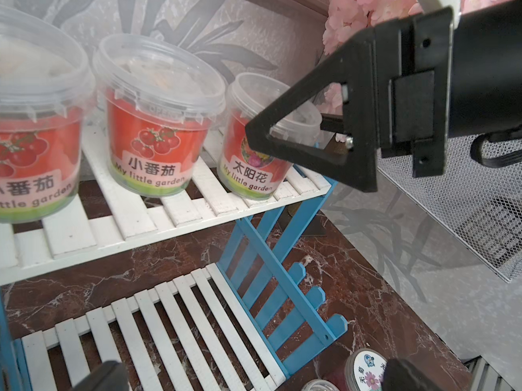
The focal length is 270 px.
**Question for the scene: gripper goes 6 cm ahead in its facing direction — is the sunflower label at pixel (247,176) still beyond it?**
yes

**Per the end effector's camera, does it need to go up or down to point at the sunflower label at pixel (247,176)?**
up

